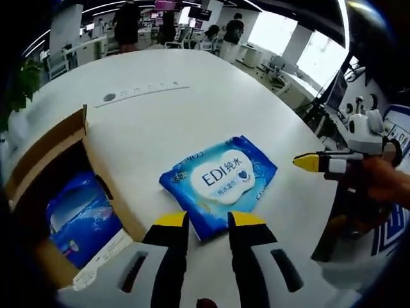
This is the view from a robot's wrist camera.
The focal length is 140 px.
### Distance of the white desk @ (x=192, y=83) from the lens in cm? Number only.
40.9

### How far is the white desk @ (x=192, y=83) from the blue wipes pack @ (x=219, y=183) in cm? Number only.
36.0

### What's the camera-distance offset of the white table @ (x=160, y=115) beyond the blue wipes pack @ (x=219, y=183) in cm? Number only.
9.6

